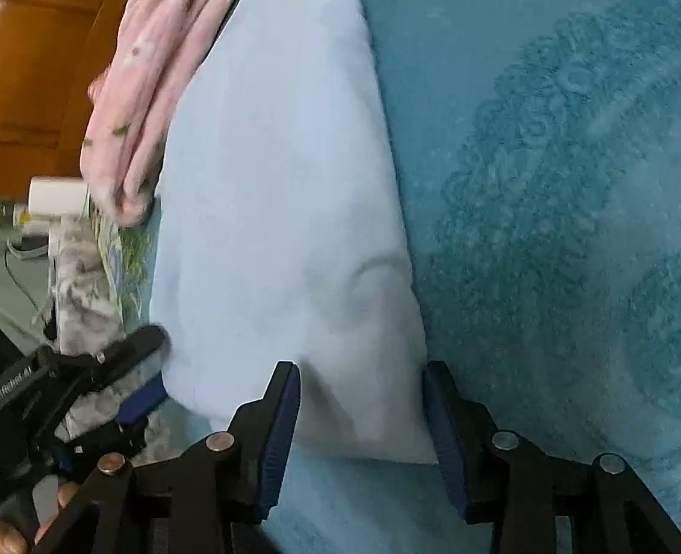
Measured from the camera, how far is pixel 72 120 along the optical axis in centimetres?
58.0

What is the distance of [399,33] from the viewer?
0.119m

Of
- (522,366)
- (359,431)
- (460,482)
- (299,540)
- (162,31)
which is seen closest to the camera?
(460,482)

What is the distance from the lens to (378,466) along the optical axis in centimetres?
12.0

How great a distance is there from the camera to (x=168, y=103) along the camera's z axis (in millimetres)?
287

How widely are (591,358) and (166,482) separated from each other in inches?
3.98

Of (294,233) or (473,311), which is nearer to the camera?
(473,311)

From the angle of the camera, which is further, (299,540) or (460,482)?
(299,540)

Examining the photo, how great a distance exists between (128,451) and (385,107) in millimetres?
258

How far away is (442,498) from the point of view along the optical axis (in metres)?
0.101

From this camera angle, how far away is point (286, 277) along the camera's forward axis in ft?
0.435

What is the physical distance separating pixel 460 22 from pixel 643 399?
0.127 meters

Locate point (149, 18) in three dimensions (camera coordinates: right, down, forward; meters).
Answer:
(-0.175, -0.230, 0.238)

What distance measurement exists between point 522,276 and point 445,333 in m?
0.028

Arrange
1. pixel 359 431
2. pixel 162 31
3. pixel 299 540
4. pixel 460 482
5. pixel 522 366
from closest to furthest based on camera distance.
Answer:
pixel 460 482 < pixel 522 366 < pixel 359 431 < pixel 299 540 < pixel 162 31

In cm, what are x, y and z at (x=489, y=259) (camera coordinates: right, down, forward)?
(4.0, -0.5, 9.5)

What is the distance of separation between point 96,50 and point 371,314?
825 mm

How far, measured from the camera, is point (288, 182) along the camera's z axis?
13.3 centimetres

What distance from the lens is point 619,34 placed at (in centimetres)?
6.3

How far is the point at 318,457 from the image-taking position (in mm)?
143

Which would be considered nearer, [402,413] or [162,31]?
[402,413]

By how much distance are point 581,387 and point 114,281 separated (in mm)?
508

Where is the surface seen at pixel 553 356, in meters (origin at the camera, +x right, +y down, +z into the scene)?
(0.053, 0.020, 0.081)
